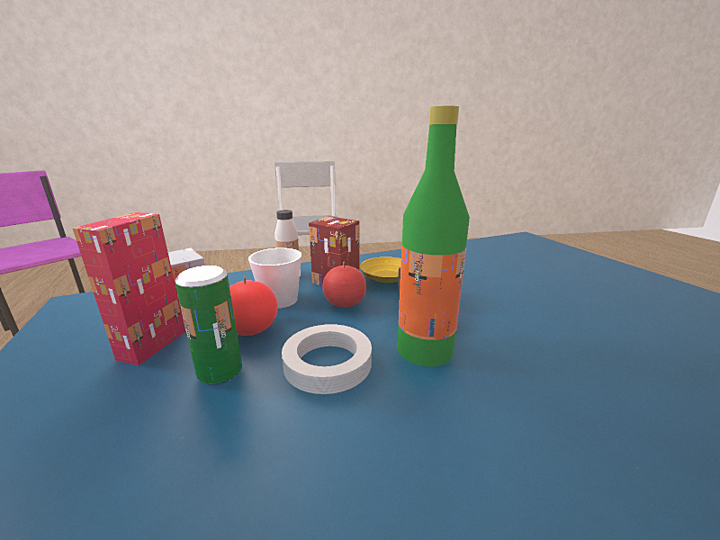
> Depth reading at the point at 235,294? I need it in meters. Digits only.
0.472
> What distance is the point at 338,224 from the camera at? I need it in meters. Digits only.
0.618
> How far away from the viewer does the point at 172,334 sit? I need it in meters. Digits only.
0.490
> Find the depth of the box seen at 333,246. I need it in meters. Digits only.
0.617
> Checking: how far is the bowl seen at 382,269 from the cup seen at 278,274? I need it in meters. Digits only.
0.252
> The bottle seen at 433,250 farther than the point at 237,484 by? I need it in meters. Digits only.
0.088
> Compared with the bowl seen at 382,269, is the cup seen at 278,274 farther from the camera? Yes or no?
no
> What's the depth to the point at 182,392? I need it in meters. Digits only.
0.396
